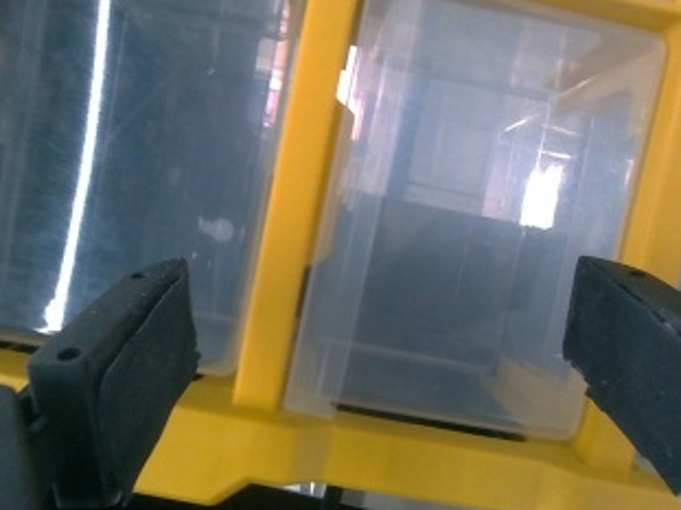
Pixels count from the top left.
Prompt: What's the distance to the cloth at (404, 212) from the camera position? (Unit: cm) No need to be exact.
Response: I can't spot any cloth.

Prompt: Is a yellow divider in the frame? True or false?
Response: True

Prompt: If I'm looking through this camera, how far away is the spot at (384, 368)? (Unit: cm) No need to be exact.
Response: ~13 centimetres

